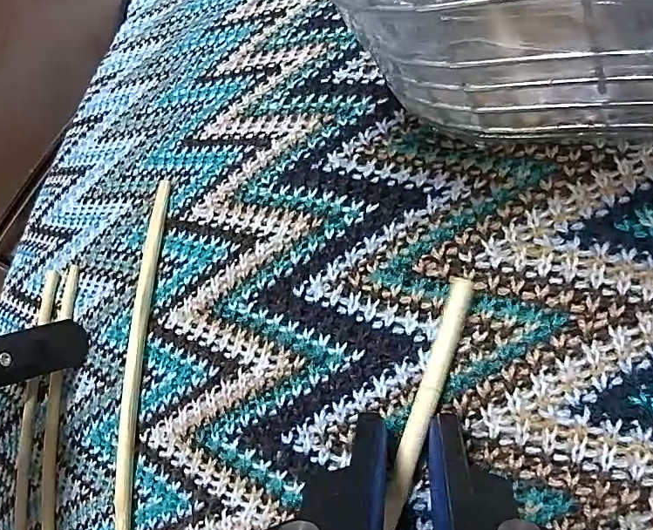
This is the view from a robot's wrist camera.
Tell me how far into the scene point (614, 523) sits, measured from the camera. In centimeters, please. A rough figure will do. Approximately 9 cm.
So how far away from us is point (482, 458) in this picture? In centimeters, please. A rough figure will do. 11 cm, roughly.
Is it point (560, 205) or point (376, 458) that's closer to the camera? Looks like point (376, 458).
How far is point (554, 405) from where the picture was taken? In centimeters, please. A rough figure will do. 11 cm or so.
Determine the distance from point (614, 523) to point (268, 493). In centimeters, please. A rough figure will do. Close to 9 cm.
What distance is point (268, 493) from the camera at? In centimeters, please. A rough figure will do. Close to 13 cm.
